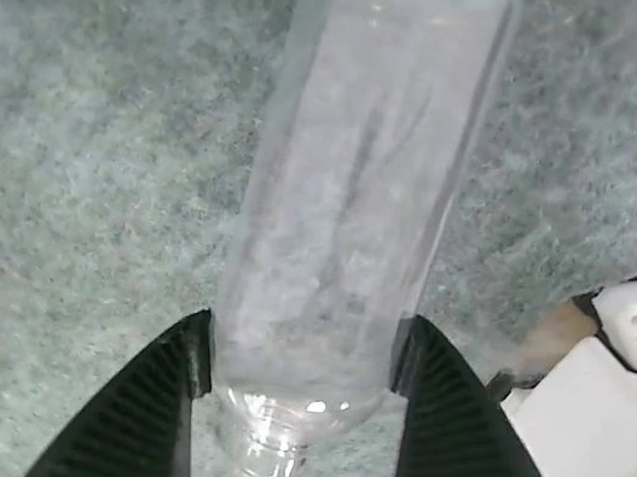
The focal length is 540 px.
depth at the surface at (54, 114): 6 in
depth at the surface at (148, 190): 7 in
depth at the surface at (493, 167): 7 in
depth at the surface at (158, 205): 7 in
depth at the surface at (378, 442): 9 in
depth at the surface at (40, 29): 6 in
